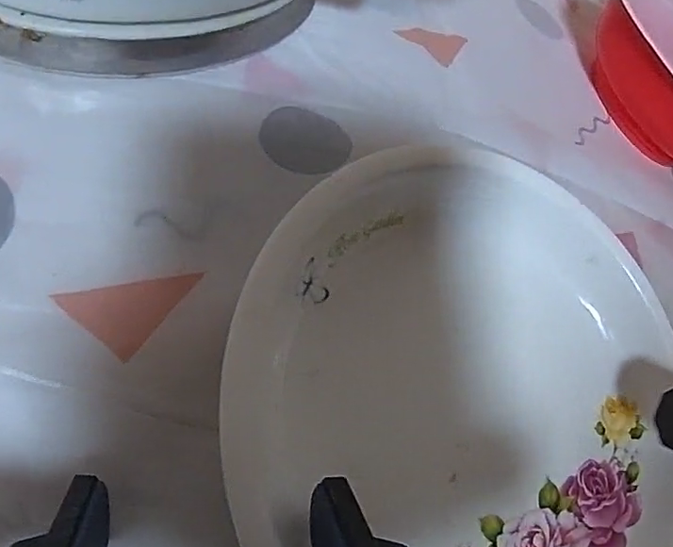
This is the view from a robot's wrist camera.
Is the distance from the camera to the rose plate @ (455, 396) greater than the distance to the spot at (653, 269)? Write 1 for yes and 0 for no.
0
Depth to the spot at (277, 279), please.
12.7 cm
Camera-to-spot at (303, 291) range?
13.8 cm
Which of the spot at (147, 337) or the spot at (404, 88) is the shorter distance from the camera?
The spot at (147, 337)
Range to the spot at (64, 405)?
11.5 cm
